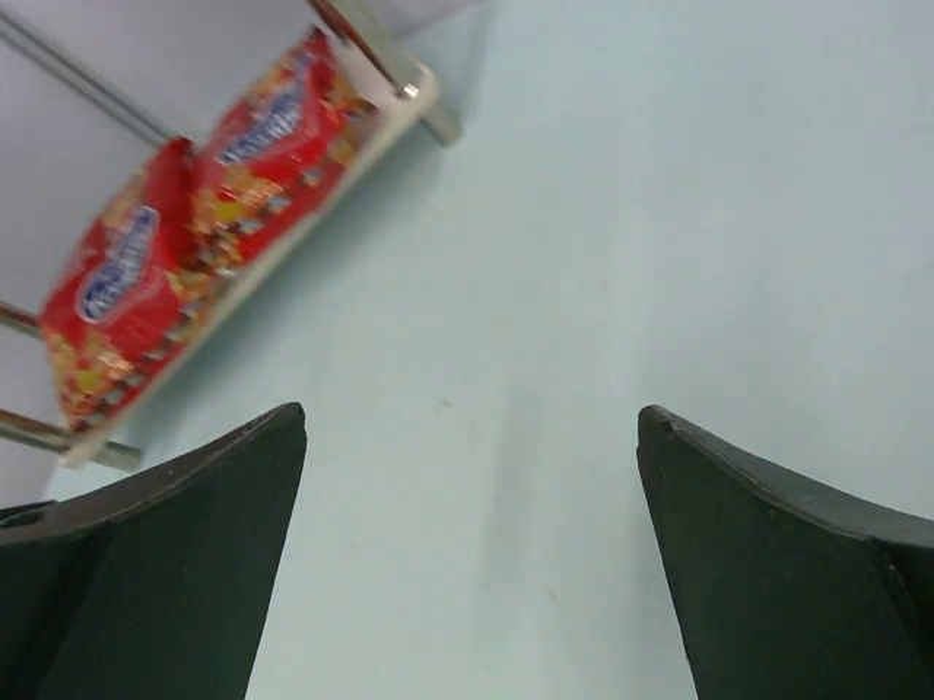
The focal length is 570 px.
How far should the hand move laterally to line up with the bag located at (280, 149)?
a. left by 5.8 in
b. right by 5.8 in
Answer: a
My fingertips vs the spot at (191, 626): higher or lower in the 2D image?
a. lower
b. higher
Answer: b
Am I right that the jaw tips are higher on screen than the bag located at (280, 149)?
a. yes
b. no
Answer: b
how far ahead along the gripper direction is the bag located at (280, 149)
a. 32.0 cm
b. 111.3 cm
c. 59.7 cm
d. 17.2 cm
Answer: a
